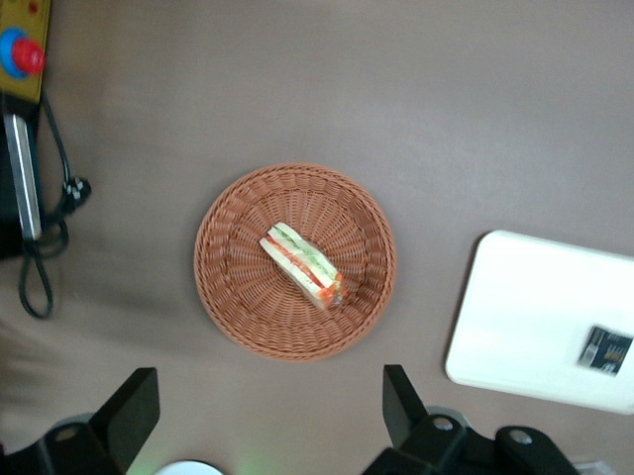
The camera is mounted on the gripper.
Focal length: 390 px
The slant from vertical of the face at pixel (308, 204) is 88 degrees.
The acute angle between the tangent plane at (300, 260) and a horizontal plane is 49 degrees.
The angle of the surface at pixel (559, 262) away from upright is 90 degrees.
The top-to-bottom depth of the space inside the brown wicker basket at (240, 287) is 4.2 cm.
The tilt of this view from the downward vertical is 8 degrees.
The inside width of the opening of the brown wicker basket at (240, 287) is 27.5 cm.
